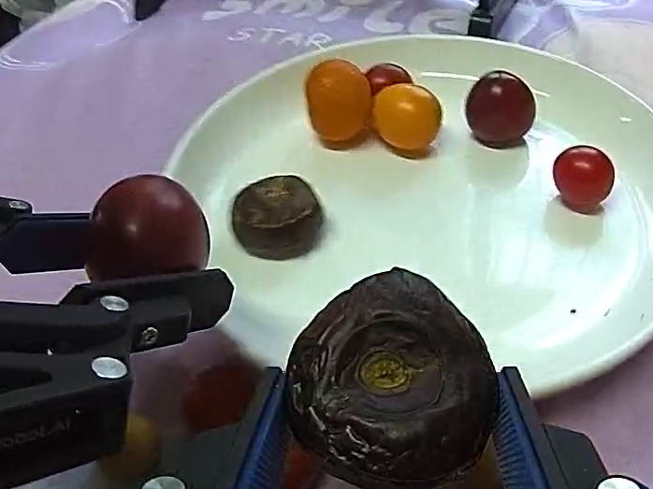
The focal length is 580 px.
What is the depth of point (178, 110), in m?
0.36
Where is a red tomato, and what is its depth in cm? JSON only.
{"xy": [585, 171], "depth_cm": 25.8}
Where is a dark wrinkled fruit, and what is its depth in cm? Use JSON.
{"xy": [387, 374], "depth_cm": 11.0}
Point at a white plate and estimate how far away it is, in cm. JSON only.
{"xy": [564, 294], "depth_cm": 23.5}
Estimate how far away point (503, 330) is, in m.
0.23
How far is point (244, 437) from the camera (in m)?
0.09
